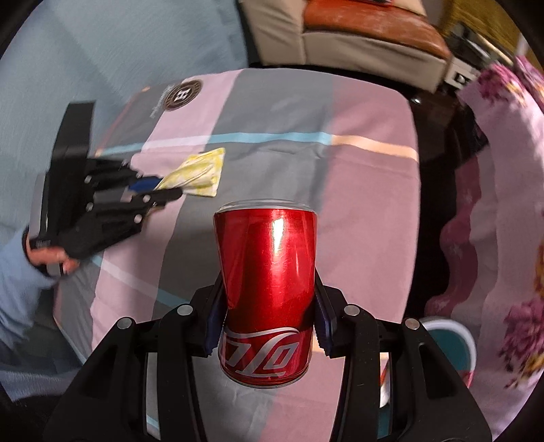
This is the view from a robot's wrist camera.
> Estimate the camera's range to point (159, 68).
It's about 418 mm away.
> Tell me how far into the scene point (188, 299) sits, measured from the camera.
196 mm.
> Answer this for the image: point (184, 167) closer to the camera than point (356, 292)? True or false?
false
